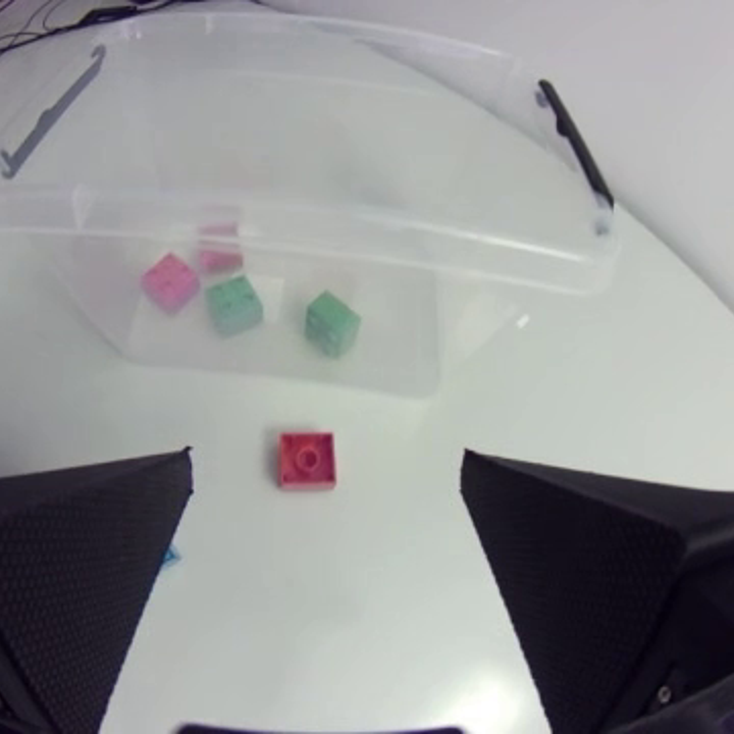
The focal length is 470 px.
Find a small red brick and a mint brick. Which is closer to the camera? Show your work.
Small red brick: at (304, 459), depth ≈ 26.9 cm
Mint brick: at (235, 306), depth ≈ 22.8 cm
Compare the depths: 22.8 < 26.9
Closer to the camera: mint brick
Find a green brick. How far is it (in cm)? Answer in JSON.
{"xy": [333, 323], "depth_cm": 23.2}
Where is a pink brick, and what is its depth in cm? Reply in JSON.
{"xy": [170, 284], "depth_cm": 21.4}
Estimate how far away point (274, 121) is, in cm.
29.4
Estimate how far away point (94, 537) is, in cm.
6.9
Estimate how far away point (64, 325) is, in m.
0.314
